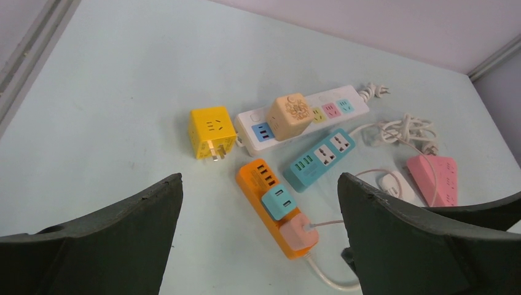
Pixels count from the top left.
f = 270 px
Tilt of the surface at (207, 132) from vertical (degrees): 89
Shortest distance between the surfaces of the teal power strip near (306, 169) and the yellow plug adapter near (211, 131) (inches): 3.8
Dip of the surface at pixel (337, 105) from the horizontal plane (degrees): 0
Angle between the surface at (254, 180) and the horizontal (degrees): 1
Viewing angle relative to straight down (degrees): 34
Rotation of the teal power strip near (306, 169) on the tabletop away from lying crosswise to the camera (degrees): 41
